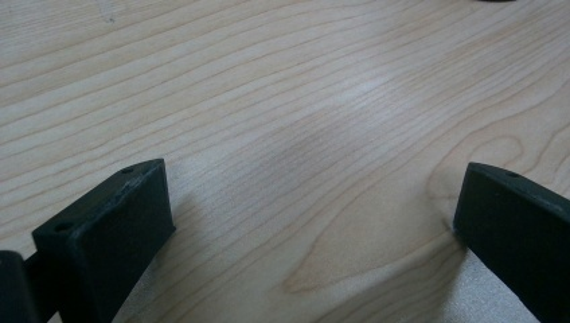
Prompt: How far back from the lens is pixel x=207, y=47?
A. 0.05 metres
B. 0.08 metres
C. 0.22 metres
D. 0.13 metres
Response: D

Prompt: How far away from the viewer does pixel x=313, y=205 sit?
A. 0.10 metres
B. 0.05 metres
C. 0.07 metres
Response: A

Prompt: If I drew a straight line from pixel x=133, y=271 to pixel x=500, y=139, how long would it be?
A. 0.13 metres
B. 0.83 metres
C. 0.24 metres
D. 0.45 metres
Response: A

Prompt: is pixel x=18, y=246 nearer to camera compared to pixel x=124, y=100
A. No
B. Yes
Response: B

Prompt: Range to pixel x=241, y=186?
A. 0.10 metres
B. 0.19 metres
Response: A

